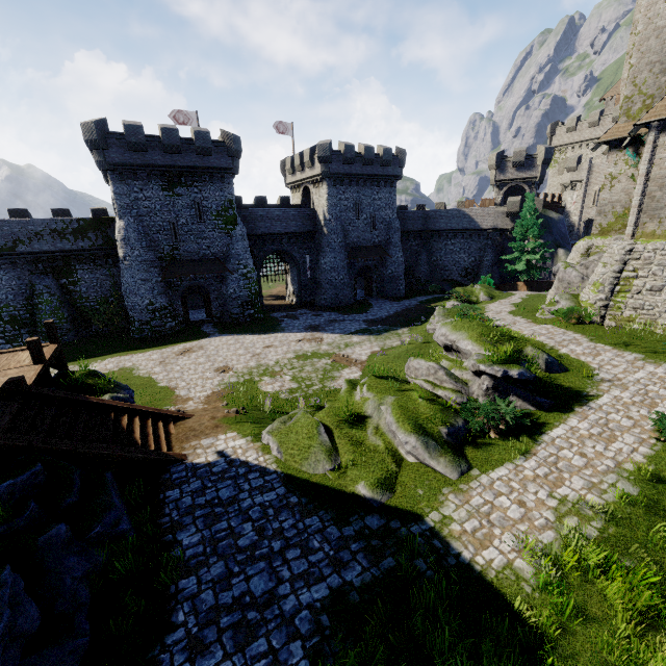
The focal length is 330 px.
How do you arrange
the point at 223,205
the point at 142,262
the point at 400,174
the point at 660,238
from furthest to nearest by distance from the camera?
the point at 400,174 → the point at 223,205 → the point at 142,262 → the point at 660,238

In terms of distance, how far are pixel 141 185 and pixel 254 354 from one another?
17614mm

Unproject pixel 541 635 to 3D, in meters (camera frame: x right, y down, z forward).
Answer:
(3.50, 5.08, 5.59)

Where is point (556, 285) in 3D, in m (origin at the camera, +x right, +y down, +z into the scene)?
(15.40, -3.27, 22.97)

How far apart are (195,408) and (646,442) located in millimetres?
16991

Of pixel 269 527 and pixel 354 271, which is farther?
pixel 354 271

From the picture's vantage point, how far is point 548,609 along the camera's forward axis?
19.5ft

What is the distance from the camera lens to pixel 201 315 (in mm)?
37031

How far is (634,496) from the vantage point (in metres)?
7.81

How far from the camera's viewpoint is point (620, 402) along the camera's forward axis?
36.7ft

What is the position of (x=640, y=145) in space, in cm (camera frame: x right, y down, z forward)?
(1791, -1094, 1939)

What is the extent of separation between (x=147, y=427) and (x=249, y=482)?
4728mm

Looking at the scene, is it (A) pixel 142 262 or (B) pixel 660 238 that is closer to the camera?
(B) pixel 660 238

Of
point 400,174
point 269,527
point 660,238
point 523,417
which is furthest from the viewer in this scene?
point 400,174

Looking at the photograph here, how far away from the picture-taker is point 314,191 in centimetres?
3834

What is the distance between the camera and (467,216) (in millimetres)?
42375

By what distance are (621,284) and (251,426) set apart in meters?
20.6

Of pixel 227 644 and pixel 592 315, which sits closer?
pixel 227 644

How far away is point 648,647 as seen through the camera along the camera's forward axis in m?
5.41

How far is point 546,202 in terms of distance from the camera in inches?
2015

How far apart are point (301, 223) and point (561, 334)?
1156 inches

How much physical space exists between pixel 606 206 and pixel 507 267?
60.5ft

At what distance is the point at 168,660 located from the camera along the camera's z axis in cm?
545
